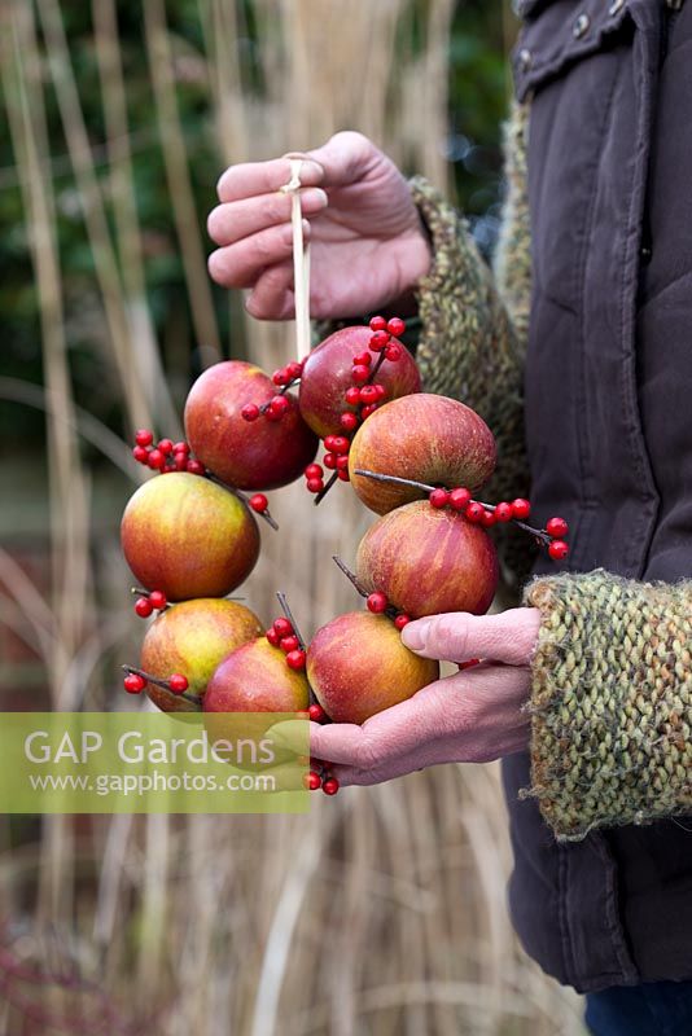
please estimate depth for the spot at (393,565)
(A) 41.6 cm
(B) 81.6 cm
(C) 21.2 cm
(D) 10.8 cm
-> (B) 81.6 cm
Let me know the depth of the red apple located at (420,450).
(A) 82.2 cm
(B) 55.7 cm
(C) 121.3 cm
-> (A) 82.2 cm
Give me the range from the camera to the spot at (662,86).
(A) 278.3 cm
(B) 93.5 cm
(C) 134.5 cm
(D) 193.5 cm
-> (B) 93.5 cm
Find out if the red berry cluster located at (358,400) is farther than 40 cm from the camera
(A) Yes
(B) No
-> (A) Yes
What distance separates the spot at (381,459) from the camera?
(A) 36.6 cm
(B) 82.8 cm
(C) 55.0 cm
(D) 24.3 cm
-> (B) 82.8 cm
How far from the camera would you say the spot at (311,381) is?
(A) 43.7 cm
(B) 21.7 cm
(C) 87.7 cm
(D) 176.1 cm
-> (C) 87.7 cm
